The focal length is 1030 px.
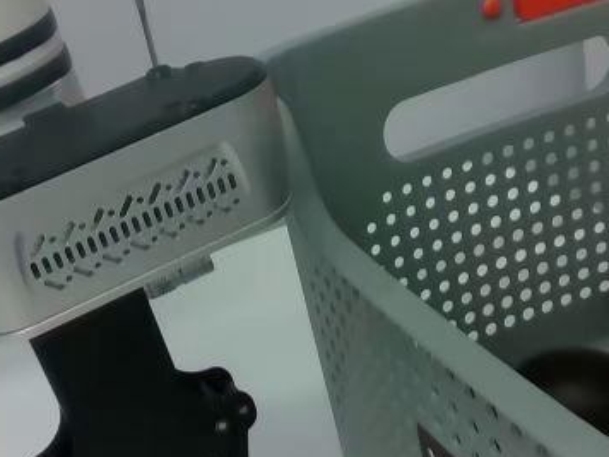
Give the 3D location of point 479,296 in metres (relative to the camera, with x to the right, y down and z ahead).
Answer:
(0.080, 0.031, 0.476)

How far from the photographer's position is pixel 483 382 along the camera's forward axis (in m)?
0.240

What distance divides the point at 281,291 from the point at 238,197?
0.326 metres

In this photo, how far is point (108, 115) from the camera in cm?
30.2

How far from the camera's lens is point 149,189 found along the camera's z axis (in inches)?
11.54

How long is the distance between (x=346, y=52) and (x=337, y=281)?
0.377 feet

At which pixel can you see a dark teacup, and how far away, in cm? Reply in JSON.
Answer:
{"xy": [577, 382], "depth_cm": 46.6}

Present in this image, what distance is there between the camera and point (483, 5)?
1.421 ft

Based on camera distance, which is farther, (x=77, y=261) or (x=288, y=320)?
(x=288, y=320)

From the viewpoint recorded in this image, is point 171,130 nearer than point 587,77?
Yes

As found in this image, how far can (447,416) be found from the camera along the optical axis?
0.280 meters

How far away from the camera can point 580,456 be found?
0.692 feet

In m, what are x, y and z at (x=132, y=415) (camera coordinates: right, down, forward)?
(-0.057, 0.062, 0.339)

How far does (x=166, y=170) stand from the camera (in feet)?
0.963

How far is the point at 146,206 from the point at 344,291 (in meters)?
0.072

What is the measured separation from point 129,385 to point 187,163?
3.27 inches

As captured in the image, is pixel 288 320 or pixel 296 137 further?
pixel 288 320

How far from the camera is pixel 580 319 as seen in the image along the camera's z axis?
501mm
